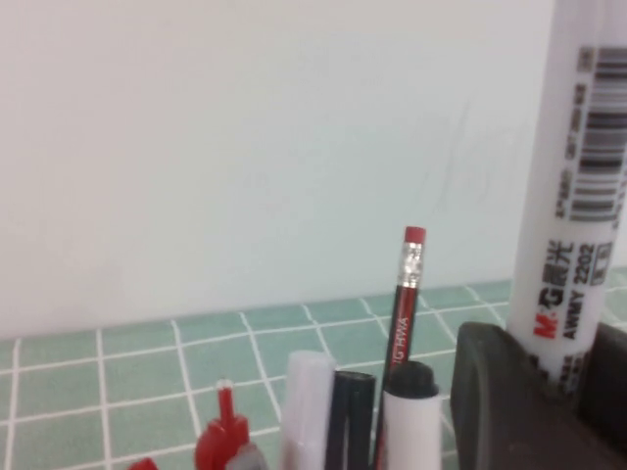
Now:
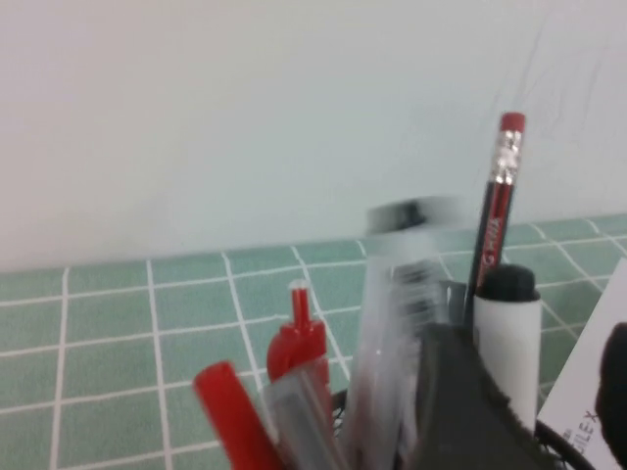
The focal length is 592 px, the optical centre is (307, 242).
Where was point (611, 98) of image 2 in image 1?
[532, 172]
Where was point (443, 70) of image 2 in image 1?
[377, 152]
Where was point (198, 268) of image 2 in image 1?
[148, 337]
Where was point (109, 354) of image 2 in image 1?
[57, 429]
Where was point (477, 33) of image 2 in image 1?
[406, 120]
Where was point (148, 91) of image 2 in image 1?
[100, 174]
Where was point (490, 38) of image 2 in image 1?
[418, 124]
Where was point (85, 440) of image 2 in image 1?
out of view
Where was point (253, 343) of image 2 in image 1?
[199, 413]
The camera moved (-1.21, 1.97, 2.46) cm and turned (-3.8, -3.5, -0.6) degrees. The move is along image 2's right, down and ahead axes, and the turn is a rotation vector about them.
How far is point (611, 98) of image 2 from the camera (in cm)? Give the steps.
In image 1: (532, 172)
Lens distortion: small
Without the rotation = (532, 172) rotated by (3.8, 3.5, 0.6) degrees = (578, 132)
Disparity in y = 132 − 98 = 34 px
Pixels from centre = 132 − 242 = -110 px
Depth = (focal length × move down − pixels from centre × move ahead) ÷ disparity = (592 × 1.97 − (-110) × 2.46) ÷ 34 = (1166.24 − (-270.6)) ÷ 34 = 1436.84 ÷ 34 = 42.3 cm
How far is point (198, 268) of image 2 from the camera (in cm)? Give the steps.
In image 1: (148, 337)
Lens distortion: small
Without the rotation = (148, 337) rotated by (3.8, 3.5, 0.6) degrees = (187, 295)
Disparity in y = 295 − 268 = 27 px
Pixels from centre = 295 − 242 = 53 px
Depth = (focal length × move down − pixels from centre × move ahead) ÷ disparity = (592 × 1.97 − 53 × 2.46) ÷ 27 = (1166.24 − 130.38) ÷ 27 = 1035.86 ÷ 27 = 38.4 cm
